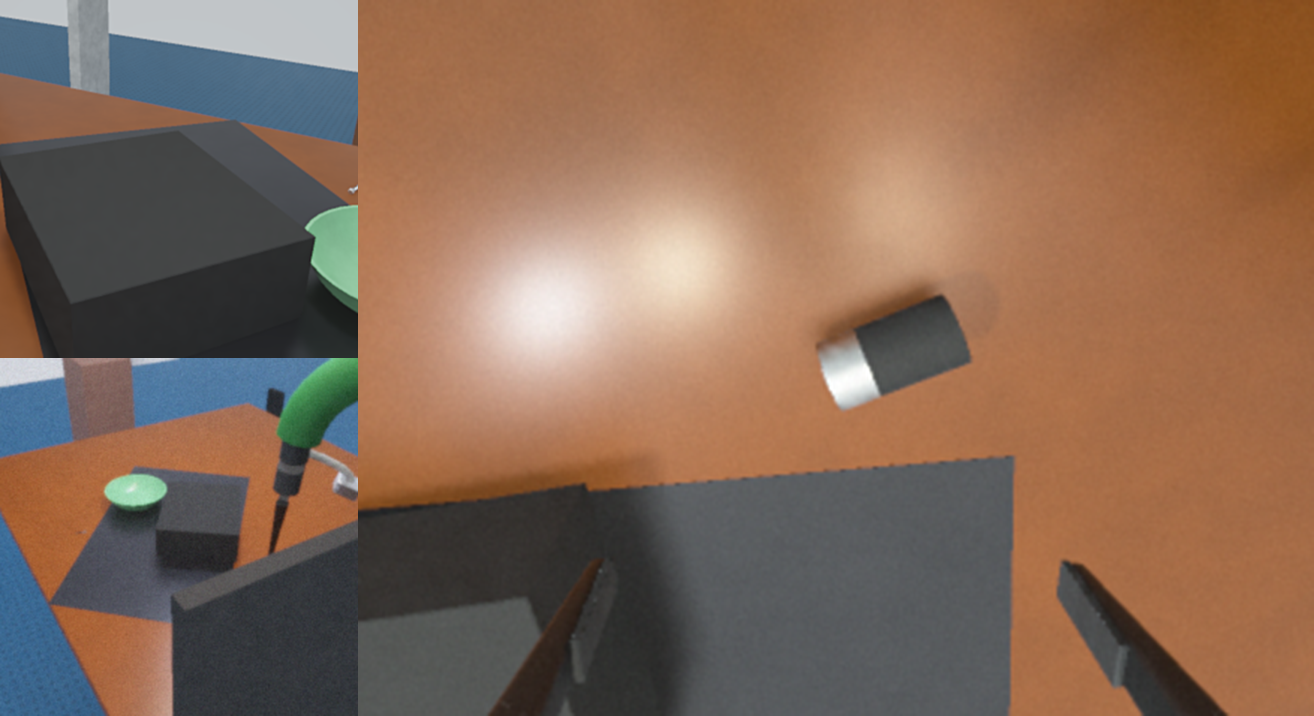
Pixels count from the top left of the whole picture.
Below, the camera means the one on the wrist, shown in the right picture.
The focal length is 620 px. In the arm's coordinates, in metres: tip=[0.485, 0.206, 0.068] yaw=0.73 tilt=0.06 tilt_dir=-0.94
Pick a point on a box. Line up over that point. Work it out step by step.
Box: pixel (362, 674)
Where the gripper would land: (807, 329)
Gap right in the picture ≈ -0.187 m
Gap up in the picture ≈ -0.127 m
Picture right, in the arm's axes = (cos(yaw), sin(yaw)) = (cos(0.73), sin(0.73)) = (0.745, 0.667)
Picture up, in the arm's axes = (-sin(yaw), cos(yaw)) = (-0.667, 0.745)
Move = gap right × picture right + gap up × picture up = -0.187 × (0.745, 0.667) + (-0.127) × (-0.667, 0.745) = (-0.055, -0.219) m
Goal = tip + move = (0.485, 0.206) + (-0.055, -0.219) = (0.430, -0.013) m
Distance to move = √((-0.055)² + (-0.219)²) = 0.226 m
Already lined up (within 0.02 m)? 0.226 ≥ 0.02, so no
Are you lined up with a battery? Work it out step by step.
Battery: pixel (893, 353)
Where the gripper would land: (807, 329)
Gap right in the picture ≈ 0.035 m
Gap up in the picture ≈ 0.001 m
Picture right, in the arm's axes = (cos(yaw), sin(yaw)) = (cos(0.73), sin(0.73)) = (0.745, 0.667)
Picture up, in the arm's axes = (-sin(yaw), cos(yaw)) = (-0.667, 0.745)
Move = gap right × picture right + gap up × picture up = 0.035 × (0.745, 0.667) + 0.001 × (-0.667, 0.745) = (0.025, 0.024) m
Goal = tip + move = (0.485, 0.206) + (0.025, 0.024) = (0.510, 0.230) m
Distance to move = √(0.025² + 0.024²) = 0.035 m
Lined up (within 0.02 m)? 0.035 ≥ 0.02, so no
